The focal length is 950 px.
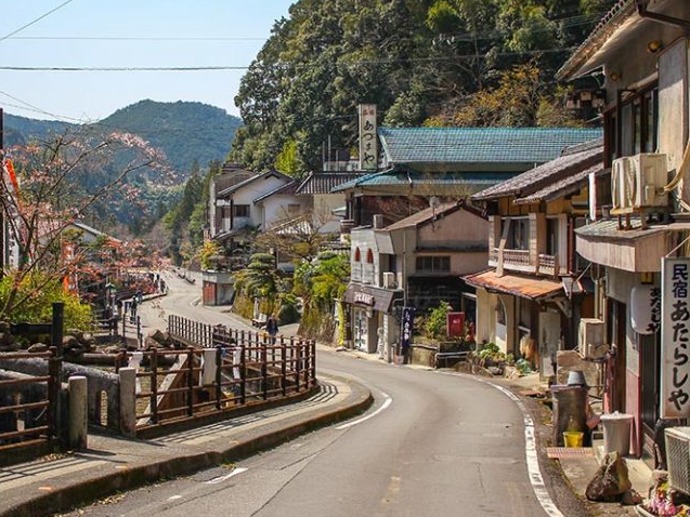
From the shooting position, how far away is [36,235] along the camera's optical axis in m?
28.1

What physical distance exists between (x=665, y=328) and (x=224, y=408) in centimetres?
988

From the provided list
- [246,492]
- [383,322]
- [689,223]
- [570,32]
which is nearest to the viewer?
[689,223]

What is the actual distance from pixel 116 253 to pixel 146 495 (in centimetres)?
2242

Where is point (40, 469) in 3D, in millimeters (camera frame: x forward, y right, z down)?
(10982, -3562, 2481)

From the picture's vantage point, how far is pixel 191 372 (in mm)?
16385

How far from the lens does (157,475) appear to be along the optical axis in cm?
1200

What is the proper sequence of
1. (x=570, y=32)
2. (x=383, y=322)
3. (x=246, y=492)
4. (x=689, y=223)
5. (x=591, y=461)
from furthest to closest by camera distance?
(x=570, y=32) > (x=383, y=322) > (x=591, y=461) > (x=246, y=492) > (x=689, y=223)

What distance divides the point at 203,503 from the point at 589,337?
27.0 ft

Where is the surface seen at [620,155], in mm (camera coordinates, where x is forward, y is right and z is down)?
(16236, 4603, -1741)

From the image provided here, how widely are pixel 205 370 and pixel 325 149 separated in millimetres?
57684

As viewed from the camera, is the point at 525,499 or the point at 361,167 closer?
the point at 525,499

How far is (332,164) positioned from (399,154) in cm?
2179

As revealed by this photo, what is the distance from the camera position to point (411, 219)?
43697 millimetres

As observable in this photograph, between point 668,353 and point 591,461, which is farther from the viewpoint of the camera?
point 591,461

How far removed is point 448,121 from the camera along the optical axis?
6206 centimetres

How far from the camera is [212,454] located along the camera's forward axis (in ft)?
45.3

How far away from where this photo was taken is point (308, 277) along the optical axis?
56.7 meters

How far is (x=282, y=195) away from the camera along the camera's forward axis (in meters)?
73.4

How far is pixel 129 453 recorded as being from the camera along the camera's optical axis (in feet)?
41.2

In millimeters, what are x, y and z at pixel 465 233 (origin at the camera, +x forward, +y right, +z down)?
(43340, 5407, -1159)

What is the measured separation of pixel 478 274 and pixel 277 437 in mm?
24771

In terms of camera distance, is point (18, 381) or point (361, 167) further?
point (361, 167)
